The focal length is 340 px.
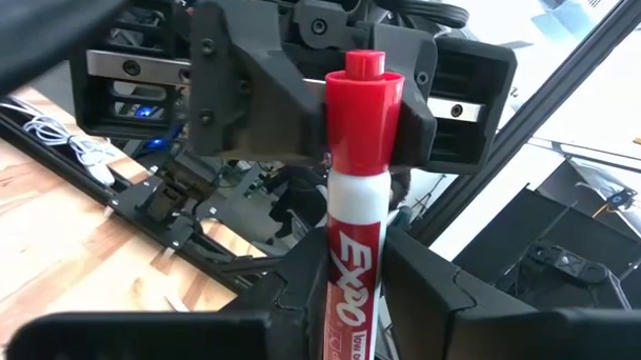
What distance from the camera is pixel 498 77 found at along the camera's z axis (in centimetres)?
16.0

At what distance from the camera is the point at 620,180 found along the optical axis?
10.764 ft

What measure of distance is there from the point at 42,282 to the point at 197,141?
1.170ft

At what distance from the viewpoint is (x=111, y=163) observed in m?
0.61

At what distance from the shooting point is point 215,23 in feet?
0.40

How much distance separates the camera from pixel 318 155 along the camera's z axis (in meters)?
0.08

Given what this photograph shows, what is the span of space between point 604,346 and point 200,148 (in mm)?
129

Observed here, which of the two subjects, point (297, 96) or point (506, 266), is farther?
point (506, 266)

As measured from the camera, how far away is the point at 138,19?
0.14 metres

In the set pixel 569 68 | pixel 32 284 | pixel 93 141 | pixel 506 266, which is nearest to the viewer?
pixel 32 284

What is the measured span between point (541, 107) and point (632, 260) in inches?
74.10

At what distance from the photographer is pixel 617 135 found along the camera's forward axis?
2490 mm

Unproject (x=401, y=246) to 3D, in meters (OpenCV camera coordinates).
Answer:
(0.021, 0.017, 0.089)

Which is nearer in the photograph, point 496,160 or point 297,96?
point 297,96

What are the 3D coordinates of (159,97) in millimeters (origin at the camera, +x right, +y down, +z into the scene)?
(-72, -37, 153)

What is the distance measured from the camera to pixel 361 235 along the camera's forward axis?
89 mm

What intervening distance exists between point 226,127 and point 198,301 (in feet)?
1.44
